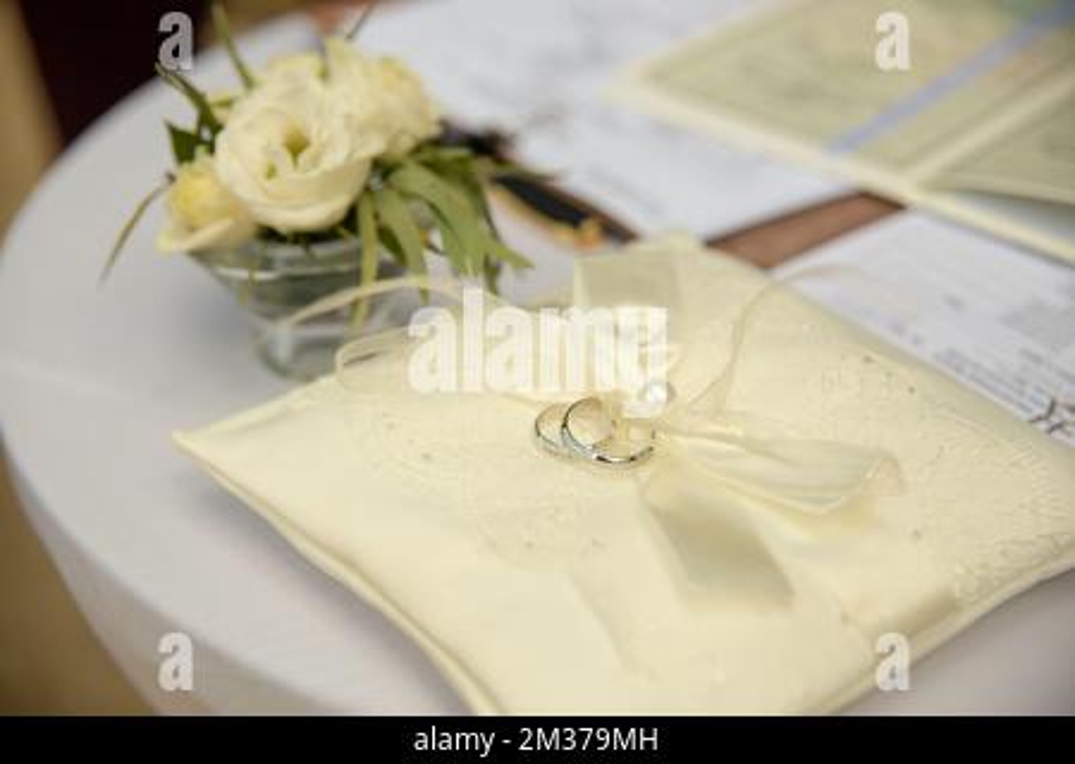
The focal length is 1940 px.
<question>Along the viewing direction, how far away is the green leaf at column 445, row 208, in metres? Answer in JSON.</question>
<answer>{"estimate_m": 0.644}</answer>
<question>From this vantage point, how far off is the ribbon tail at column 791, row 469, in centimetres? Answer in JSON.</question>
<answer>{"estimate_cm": 56.1}</answer>
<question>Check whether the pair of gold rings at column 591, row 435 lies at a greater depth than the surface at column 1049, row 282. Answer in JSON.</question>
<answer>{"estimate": false}</answer>
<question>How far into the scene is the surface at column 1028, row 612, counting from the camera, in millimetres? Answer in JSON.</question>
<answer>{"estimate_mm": 577}</answer>
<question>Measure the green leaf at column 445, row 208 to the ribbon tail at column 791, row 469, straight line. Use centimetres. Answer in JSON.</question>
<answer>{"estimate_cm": 15.7}</answer>
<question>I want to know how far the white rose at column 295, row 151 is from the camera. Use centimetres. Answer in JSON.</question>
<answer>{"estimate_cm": 63.3}</answer>
